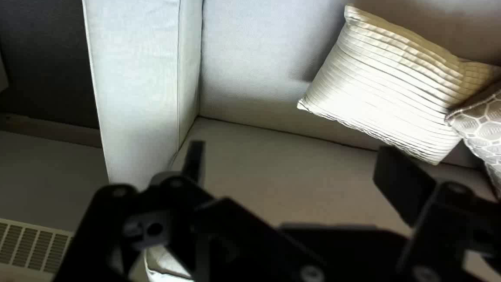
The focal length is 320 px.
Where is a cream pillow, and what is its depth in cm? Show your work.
Pixel: (389, 90)
Opposite edges: (377, 138), (420, 36)
Apparent span = sqrt((420 - 377)^2 + (138 - 36)^2) = 111 px
Real span: about 24.4 cm
Distance from the camera = focal length * real span / apparent span = 320 * 24.4 / 111 = 70.3 cm
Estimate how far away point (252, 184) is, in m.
0.816
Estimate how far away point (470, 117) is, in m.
0.638
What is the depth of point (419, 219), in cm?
9.2
